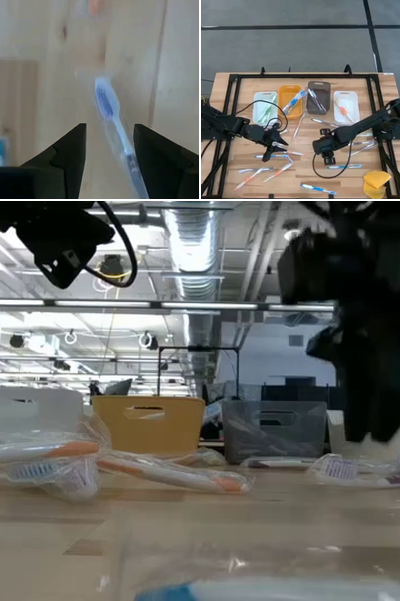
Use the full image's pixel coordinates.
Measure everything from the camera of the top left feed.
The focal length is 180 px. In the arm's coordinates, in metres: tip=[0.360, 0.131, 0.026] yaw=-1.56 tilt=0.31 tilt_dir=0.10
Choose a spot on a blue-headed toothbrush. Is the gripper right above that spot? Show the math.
Blue-headed toothbrush: pixel (111, 113)
Going straight down, the gripper lands at: (108, 120)
Gap right in the picture ≈ 0.003 m
Gap up in the picture ≈ 0.006 m
Picture right, in the arm's axes = (cos(yaw), sin(yaw)) = (cos(-1.56), sin(-1.56)) = (0.011, -1.000)
Picture up, in the arm's axes = (-sin(yaw), cos(yaw)) = (1.000, 0.011)
Move = gap right · picture right + gap up · picture up = 0.003 · (0.011, -1.000) + 0.006 · (1.000, 0.011) = (0.006, -0.003) m
New position = tip + move = (0.360, 0.131) + (0.006, -0.003) = (0.366, 0.128) m
Length of the move = √(0.006² + (-0.003)²) = 0.007 m
Lined up (within 0.02 m)? 0.007 < 0.02, so yes
